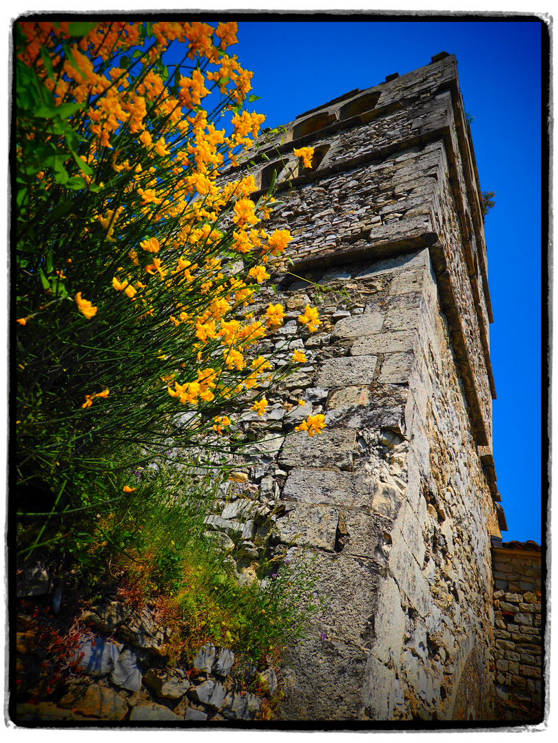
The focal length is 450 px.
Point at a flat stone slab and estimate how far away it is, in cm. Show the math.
Position in the image: (321, 488)
Endpoints: (285, 483), (362, 499)
Size in the image = sqrt((362 - 285)**2 + (499 - 483)**2) = 79 px
Physical size ~ 51.6 cm
Distance from the camera = focal length * physical size / size in the image = 450 * 51.6 / 79 = 293.9 cm
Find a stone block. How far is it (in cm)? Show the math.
Position in the image: (388, 622)
Endpoints: (386, 663), (390, 577)
Size in the image = sqrt((390 - 386)**2 + (663 - 577)**2) = 86 px
Physical size ~ 48.5 cm
Distance from the camera = focal length * physical size / size in the image = 450 * 48.5 / 86 = 253.8 cm
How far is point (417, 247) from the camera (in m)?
3.972
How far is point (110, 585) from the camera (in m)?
2.225
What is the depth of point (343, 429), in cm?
314.2
